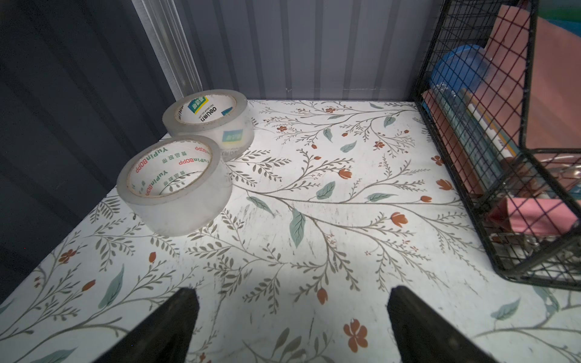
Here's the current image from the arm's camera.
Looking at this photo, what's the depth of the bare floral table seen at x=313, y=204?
The bare floral table seen at x=313, y=204 sits about 8.5 in away.
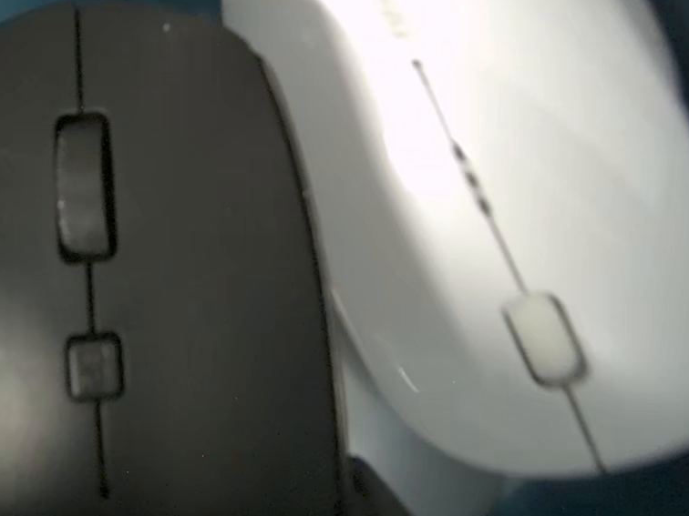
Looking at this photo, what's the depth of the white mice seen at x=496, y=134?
The white mice seen at x=496, y=134 sits about 4.0 in away.
